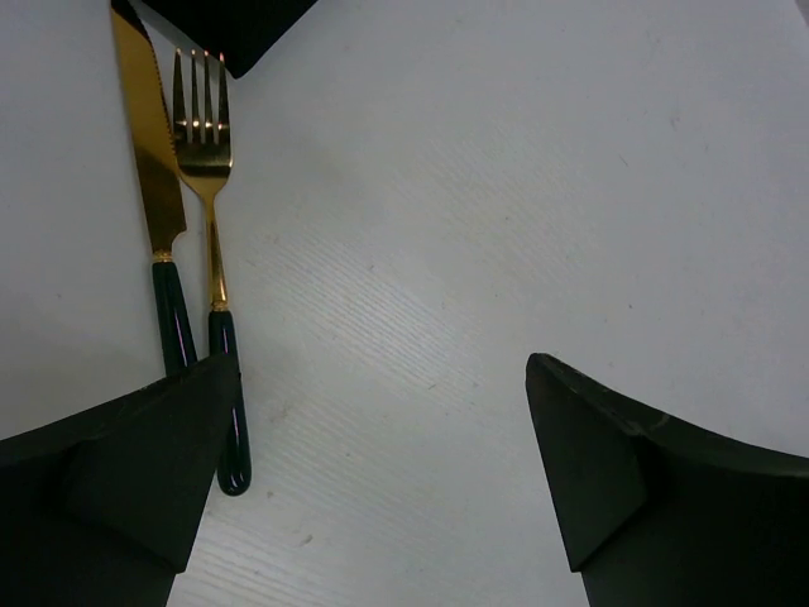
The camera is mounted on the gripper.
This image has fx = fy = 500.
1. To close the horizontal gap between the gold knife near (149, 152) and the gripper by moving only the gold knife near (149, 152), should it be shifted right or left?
right
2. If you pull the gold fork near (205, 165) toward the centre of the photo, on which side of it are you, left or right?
right
